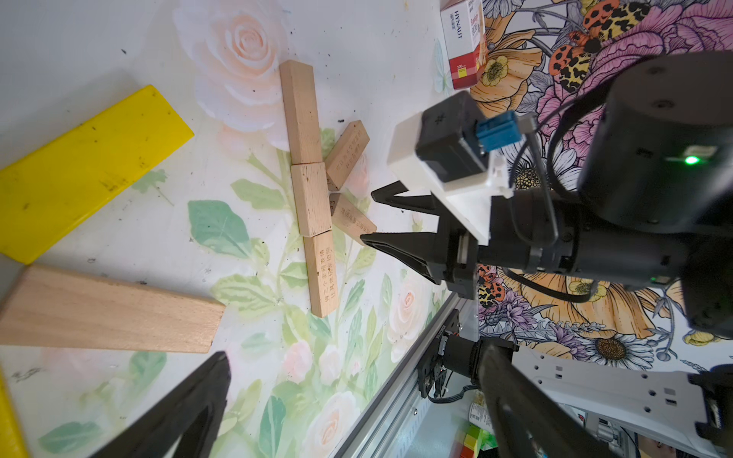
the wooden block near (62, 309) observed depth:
11.4 centimetres
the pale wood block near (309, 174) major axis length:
5.8 centimetres
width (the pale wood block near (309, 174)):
3.0 centimetres
